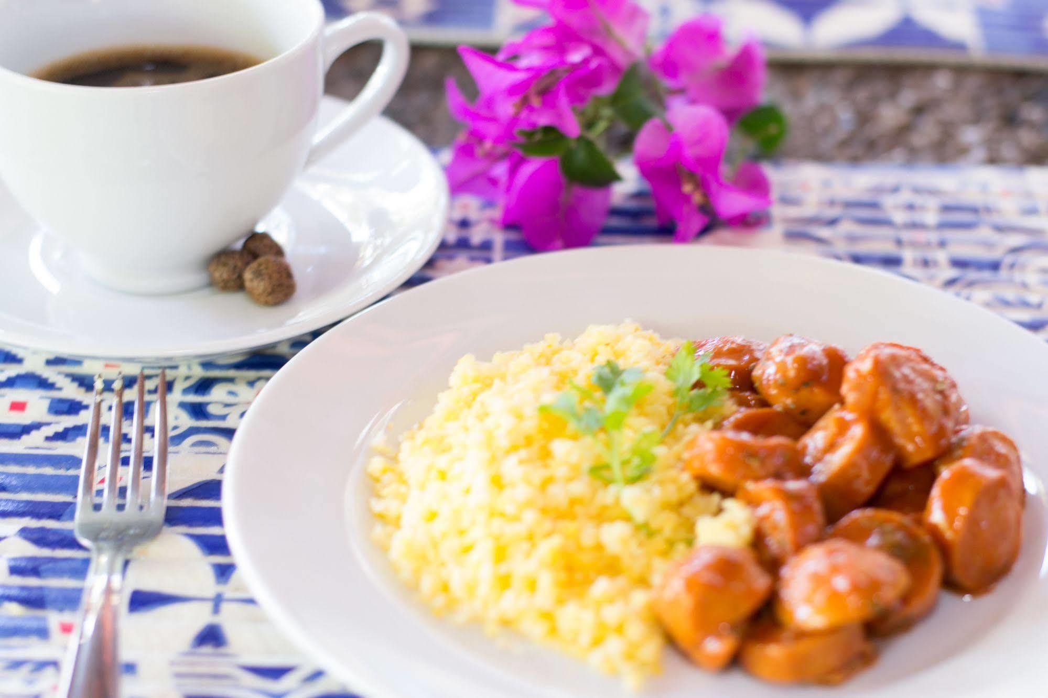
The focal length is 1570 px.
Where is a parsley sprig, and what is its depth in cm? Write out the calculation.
Pixel: (625, 398)
Edges: (579, 432), (723, 369)
Size in the image = sqrt((723 - 579)**2 + (432 - 369)**2) = 157 px
Real size ~ 3.9 cm
Distance = focal length * real size / size in the image = 1570 * 3.9 / 157 = 39.0 cm
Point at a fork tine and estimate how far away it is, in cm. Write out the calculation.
Pixel: (90, 451)
Edges: (77, 517), (99, 375)
Size in the image = sqrt((99 - 77)**2 + (517 - 375)**2) = 144 px
Real size ~ 3.7 cm
Distance = focal length * real size / size in the image = 1570 * 3.7 / 144 = 40.3 cm
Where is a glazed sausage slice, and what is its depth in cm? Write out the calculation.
Pixel: (839, 586)
Edges: (777, 597), (909, 573)
Size in the image = sqrt((909 - 777)**2 + (597 - 573)**2) = 134 px
Real size ~ 3.0 cm
Distance = focal length * real size / size in the image = 1570 * 3.0 / 134 = 35.1 cm
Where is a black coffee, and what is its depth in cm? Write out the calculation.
Pixel: (146, 65)
Edges: (32, 73), (261, 61)
Size in the image = sqrt((261 - 32)**2 + (73 - 61)**2) = 229 px
Real size ~ 6.9 cm
Distance = focal length * real size / size in the image = 1570 * 6.9 / 229 = 47.3 cm
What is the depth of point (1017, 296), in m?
0.497
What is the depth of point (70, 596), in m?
0.376
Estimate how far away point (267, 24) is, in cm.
48.1
